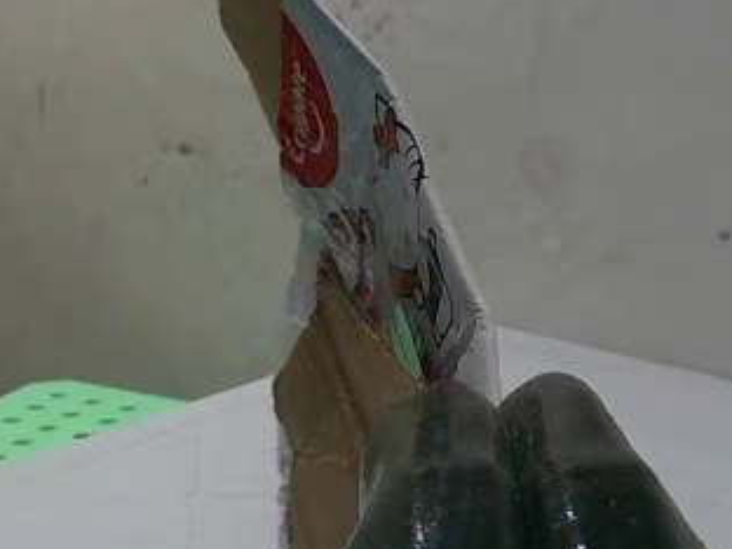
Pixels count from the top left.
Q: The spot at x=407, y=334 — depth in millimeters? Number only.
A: 139
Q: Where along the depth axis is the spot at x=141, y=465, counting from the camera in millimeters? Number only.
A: 497
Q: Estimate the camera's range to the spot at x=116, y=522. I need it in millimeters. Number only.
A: 433
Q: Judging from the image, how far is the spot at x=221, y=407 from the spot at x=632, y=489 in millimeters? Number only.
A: 550
